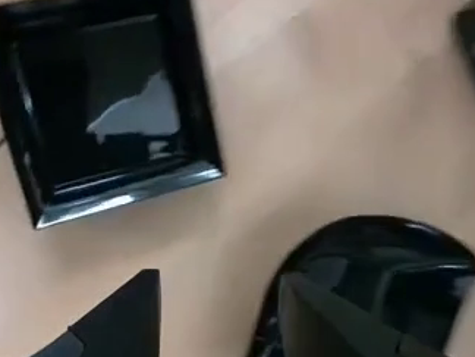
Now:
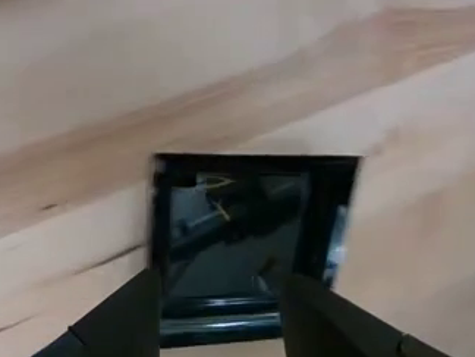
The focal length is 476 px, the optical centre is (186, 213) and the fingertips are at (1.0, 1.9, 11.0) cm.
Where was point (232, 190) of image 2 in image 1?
[78, 55]
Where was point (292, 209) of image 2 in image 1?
[150, 61]
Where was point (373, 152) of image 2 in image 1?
out of view
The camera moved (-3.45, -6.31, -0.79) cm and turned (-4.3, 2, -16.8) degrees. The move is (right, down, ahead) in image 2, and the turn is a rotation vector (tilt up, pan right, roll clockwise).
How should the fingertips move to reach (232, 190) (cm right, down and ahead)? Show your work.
Same point in image 1: (78, 55)
Lens distortion: small
Without the rotation = (78, 55) rotated by (4.3, -2, 16.8) degrees = (115, -15)
Parallax in y = -15 - 190 = -205 px
Pixels from centre = -15 - 213 = -228 px
Depth = (focal length * move down - pixels from centre * move ahead) / parallax = (476 * (-6.31) - (-228) * (-0.79)) / (-205) = (-3003.56 - 180.12) / (-205) = -3183.68 / (-205) = 15.5 cm
Right of the camera = (x - centre x) * depth / focal length = (232 - 186) * 15.5 / 476 = 1.5 cm
Down from the camera = (y - centre y) * depth / focal length = (190 - 213) * 15.5 / 476 = -0.7 cm
Offset = (right, down, depth) - fingertips = (1.5, -0.7, 15.5) - (1.0, 1.9, 11.0) = (0.5, -2.6, 4.5) cm
Is that point where the fingertips would close? no
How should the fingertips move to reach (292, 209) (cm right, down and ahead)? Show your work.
Same point in image 1: (150, 61)
Lens distortion: small
Without the rotation = (150, 61) rotated by (4.3, -2, 16.8) degrees = (184, 14)
Parallax in y = 14 - 209 = -195 px
Pixels from centre = 14 - 213 = -199 px
Depth = (focal length * move down - pixels from centre * move ahead) / parallax = (476 * (-6.31) - (-199) * (-0.79)) / (-195) = (-3003.56 - 157.21) / (-195) = -3160.77 / (-195) = 16.2 cm
Right of the camera = (x - centre x) * depth / focal length = (292 - 186) * 16.2 / 476 = 3.6 cm
Down from the camera = (y - centre y) * depth / focal length = (209 - 213) * 16.2 / 476 = -0.1 cm
Offset = (right, down, depth) - fingertips = (3.6, -0.1, 16.2) - (1.0, 1.9, 11.0) = (2.6, -2.0, 5.2) cm
Is that point where the fingertips would close? no
